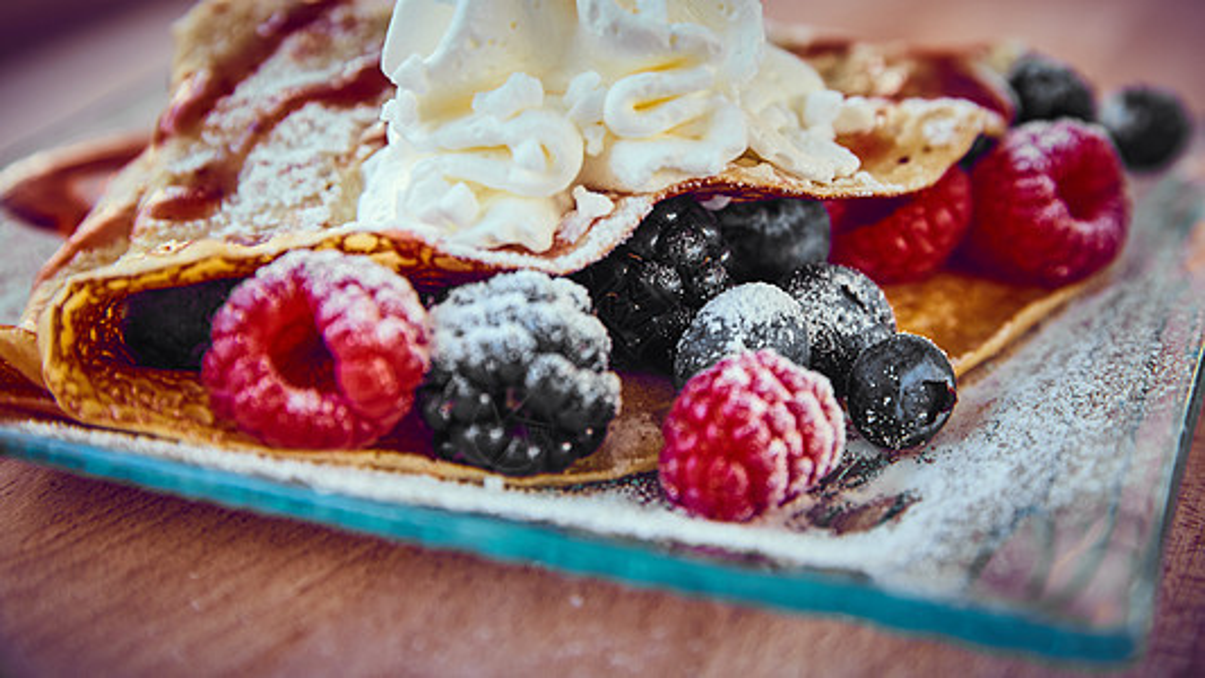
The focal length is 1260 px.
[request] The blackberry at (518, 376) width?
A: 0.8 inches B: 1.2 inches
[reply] A
